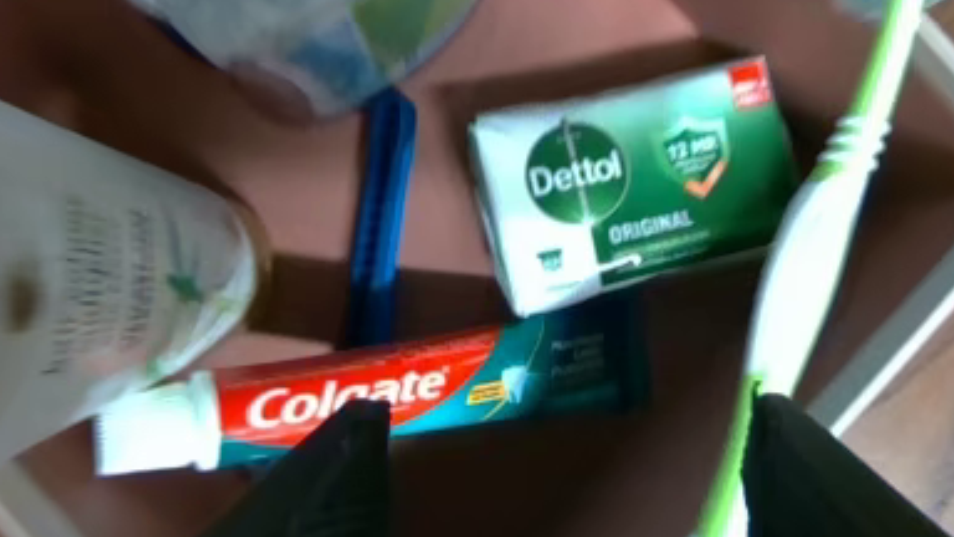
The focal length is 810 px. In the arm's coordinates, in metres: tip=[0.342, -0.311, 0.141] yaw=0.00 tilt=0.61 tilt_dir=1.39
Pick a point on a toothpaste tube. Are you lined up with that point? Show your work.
Toothpaste tube: at (552, 364)
Going straight down, the gripper lands at: (493, 348)
Offset right in the image ≈ 0.017 m
Offset up in the image ≈ -0.005 m
Image right, in the arm's axes = (cos(yaw), sin(yaw)) = (cos(0.00), sin(0.00)) = (1.000, 0.000)
Image up, in the arm's axes = (-sin(yaw), cos(yaw)) = (0.000, 1.000)
Move = offset right * image right + offset up * image up = 0.017 * (1.000, 0.000) + (-0.005) * (0.000, 1.000) = (0.017, -0.005) m
Goal = tip + move = (0.342, -0.311) + (0.017, -0.005) = (0.359, -0.316) m
Distance to move = sqrt(0.017^2 + (-0.005)^2) = 0.018 m
Lined up (within 0.02 m)? 0.018 < 0.02, so yes
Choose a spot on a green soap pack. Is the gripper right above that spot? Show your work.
Green soap pack: at (634, 177)
Going straight down, the gripper lands at: (493, 348)
Offset right in the image ≈ 0.038 m
Offset up in the image ≈ 0.045 m
Image right, in the arm's axes = (cos(yaw), sin(yaw)) = (cos(0.00), sin(0.00)) = (1.000, 0.000)
Image up, in the arm's axes = (-sin(yaw), cos(yaw)) = (0.000, 1.000)
Move = offset right * image right + offset up * image up = 0.038 * (1.000, 0.000) + 0.045 * (0.000, 1.000) = (0.038, 0.045) m
Goal = tip + move = (0.342, -0.311) + (0.038, 0.045) = (0.380, -0.266) m
Distance to move = sqrt(0.038^2 + 0.045^2) = 0.059 m
Lined up (within 0.02 m)? 0.059 >= 0.02, so no
